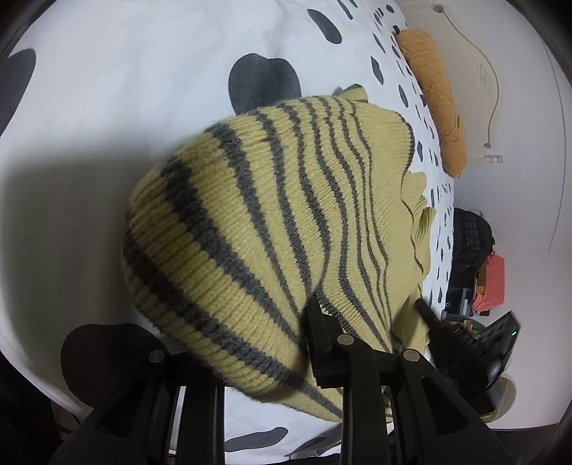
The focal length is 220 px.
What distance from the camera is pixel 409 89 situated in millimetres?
492

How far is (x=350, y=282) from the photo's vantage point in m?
0.154

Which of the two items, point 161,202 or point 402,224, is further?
point 402,224

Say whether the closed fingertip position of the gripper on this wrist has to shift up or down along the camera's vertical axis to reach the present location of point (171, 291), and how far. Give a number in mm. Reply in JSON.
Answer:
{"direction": "up", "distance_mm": 19}

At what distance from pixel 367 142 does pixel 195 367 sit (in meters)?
0.169

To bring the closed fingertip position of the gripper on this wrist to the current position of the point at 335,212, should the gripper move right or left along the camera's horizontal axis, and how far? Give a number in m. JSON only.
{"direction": "right", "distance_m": 0.031}

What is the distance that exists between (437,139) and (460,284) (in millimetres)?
1308

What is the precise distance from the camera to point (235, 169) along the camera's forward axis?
0.228 ft

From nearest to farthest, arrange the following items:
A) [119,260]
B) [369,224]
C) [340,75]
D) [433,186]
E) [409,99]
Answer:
1. [119,260]
2. [369,224]
3. [340,75]
4. [409,99]
5. [433,186]

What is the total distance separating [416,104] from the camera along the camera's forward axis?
0.542 metres

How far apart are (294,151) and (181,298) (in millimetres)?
75

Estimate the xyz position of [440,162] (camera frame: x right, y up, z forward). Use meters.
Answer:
(0.839, 0.411, 0.893)

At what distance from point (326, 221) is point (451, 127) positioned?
1.248 meters

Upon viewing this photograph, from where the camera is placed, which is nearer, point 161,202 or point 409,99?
point 161,202

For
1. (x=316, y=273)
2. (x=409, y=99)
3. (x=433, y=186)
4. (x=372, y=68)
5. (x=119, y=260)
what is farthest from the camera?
(x=433, y=186)

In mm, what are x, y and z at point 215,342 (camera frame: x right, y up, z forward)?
(-21, -33, 64)

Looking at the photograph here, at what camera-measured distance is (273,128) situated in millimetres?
82

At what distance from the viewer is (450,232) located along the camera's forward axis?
98.6 cm

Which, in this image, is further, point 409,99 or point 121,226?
point 409,99

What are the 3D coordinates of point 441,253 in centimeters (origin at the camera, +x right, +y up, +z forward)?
(69.2, -5.8, 77.7)

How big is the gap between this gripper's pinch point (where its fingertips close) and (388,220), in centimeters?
13.0

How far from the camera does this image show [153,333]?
89 millimetres

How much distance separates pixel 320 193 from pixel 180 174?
0.238 ft

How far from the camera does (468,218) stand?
57.48 inches

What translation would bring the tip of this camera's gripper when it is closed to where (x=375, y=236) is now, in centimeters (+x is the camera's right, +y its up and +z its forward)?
(8.0, 3.8, 4.6)

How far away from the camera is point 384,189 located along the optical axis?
17.6 centimetres

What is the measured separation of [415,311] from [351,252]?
0.202 m
